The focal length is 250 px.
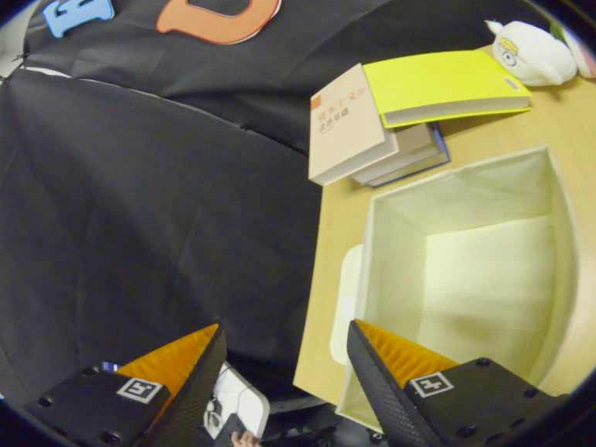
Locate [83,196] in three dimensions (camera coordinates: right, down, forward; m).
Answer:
(-0.622, -0.093, 0.520)

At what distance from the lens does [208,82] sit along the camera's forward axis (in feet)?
1.81

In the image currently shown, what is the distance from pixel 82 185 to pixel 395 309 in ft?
2.69

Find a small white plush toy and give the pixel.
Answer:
(530, 53)

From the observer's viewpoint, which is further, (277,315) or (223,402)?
(277,315)

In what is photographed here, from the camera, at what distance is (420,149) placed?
0.32 metres

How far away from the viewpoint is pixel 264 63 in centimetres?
48.5

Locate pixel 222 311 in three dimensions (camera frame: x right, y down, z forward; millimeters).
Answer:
(-245, 329, 744)

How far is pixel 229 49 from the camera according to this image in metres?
0.44

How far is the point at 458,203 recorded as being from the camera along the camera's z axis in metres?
0.23

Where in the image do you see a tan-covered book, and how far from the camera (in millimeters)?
(344,128), 404 millimeters

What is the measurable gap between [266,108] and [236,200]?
0.34 meters

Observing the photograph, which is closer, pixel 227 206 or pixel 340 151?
pixel 340 151

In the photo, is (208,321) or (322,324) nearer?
(322,324)

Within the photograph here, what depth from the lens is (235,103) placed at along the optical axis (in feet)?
2.10

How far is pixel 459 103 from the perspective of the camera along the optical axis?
255mm

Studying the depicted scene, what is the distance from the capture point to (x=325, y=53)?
1.428 ft

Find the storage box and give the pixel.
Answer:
(546,194)

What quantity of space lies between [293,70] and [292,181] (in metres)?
0.44

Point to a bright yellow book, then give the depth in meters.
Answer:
[441, 82], 0.274 meters

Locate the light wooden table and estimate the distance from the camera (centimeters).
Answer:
(325, 249), 52.6 centimeters

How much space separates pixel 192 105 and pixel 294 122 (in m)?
0.33
